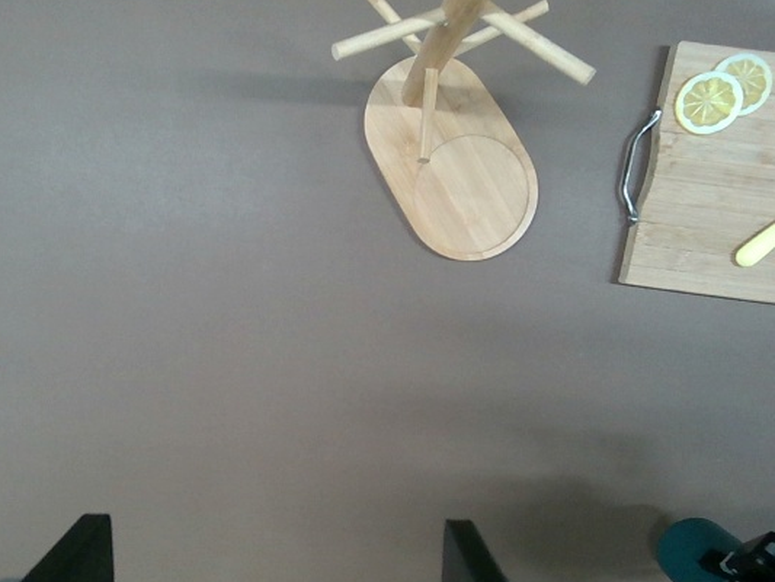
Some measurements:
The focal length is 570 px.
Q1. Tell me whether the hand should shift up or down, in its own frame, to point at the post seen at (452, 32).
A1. up

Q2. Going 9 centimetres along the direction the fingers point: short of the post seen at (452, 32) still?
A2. yes

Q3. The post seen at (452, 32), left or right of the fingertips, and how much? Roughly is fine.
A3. 10 centimetres right

